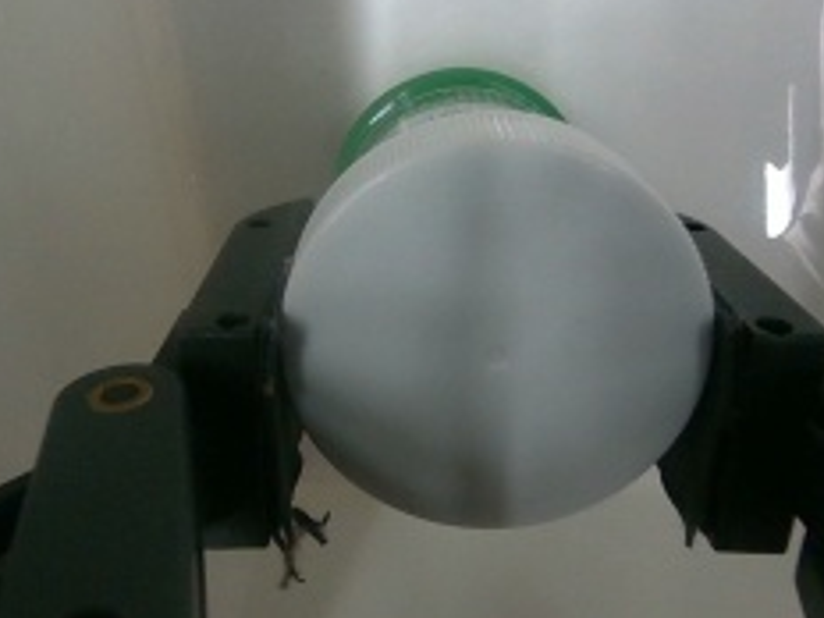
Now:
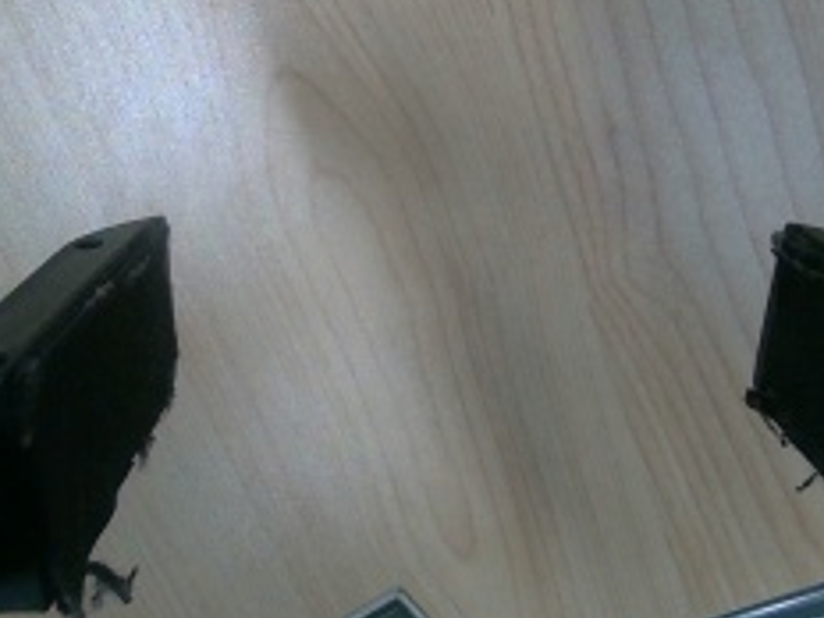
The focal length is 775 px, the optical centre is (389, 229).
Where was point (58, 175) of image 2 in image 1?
out of view
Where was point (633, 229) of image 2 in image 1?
out of view
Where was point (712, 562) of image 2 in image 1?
out of view
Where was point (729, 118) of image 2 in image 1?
out of view
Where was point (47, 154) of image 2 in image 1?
out of view
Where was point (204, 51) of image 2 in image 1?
out of view
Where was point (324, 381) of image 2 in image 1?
out of view
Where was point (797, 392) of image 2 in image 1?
on the gripper
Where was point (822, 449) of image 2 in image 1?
on the gripper
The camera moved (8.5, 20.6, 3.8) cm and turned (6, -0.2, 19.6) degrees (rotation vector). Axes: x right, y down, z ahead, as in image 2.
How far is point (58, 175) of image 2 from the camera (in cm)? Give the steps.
Same point in image 1: out of view, so can't triangulate
Depth by eye ~ 16.0 cm
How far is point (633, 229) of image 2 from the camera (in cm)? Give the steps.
Same point in image 1: out of view, so can't triangulate
Depth by eye ~ 16.9 cm
